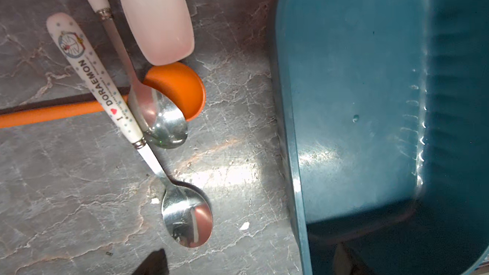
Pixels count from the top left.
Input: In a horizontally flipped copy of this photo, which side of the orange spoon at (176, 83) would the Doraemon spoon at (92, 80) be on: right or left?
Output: Right
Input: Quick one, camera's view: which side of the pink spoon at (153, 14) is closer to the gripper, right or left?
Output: Right
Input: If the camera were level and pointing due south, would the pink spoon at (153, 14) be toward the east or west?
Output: East
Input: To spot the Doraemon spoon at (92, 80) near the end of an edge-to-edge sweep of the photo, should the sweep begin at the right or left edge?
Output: Right
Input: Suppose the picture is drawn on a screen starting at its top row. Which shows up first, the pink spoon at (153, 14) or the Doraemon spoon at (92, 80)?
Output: The pink spoon
